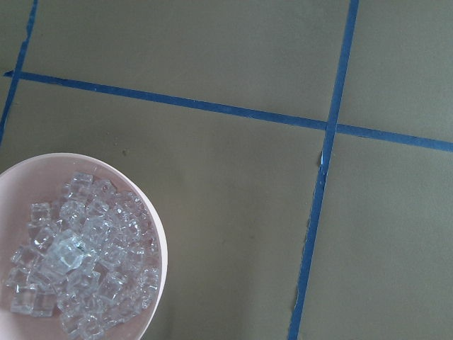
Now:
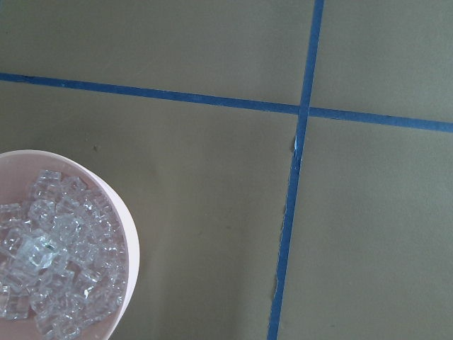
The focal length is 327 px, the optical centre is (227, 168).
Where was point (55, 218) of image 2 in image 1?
[87, 220]
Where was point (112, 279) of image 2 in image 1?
[140, 282]
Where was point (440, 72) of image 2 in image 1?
out of view
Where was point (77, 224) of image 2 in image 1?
[107, 227]
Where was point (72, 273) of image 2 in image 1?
[98, 275]
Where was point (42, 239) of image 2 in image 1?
[73, 239]
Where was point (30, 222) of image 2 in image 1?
[60, 222]
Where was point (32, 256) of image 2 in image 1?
[64, 255]
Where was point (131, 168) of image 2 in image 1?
[159, 174]
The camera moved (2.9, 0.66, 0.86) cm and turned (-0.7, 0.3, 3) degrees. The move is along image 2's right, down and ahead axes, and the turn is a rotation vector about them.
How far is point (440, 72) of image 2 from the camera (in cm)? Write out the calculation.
Match in image 1: out of view, so can't triangulate
Depth by eye ≈ 35.0 cm
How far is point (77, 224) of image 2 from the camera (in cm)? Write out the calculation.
Match in image 1: (107, 227)
Lens distortion: small
Corrected for the turn = (107, 227) rotated by (0.7, -0.3, -3) degrees = (108, 229)
Disparity in x = 108 − 77 = 31 px
Pixels from centre = 108 − 227 = -119 px
Depth = (focal length × move right − pixels from centre × move ahead) ÷ disparity = (327 × 2.9 − (-119) × 0.86) ÷ 31 = (948.3 − (-102.34)) ÷ 31 = 1050.64 ÷ 31 = 33.9 cm
